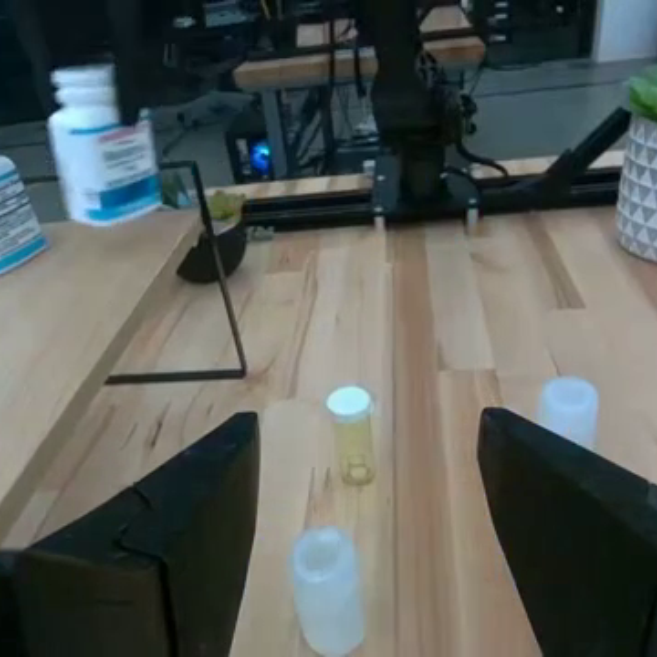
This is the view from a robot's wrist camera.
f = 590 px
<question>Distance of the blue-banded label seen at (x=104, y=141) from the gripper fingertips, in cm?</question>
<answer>The fingertips are 28.0 centimeters from the blue-banded label seen at (x=104, y=141).</answer>
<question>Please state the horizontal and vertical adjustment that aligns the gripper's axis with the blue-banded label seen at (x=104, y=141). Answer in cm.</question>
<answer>Aligning the claw with the blue-banded label seen at (x=104, y=141) in the tool frame takes 12.7 centimeters to the left and 4.5 centimeters up.</answer>
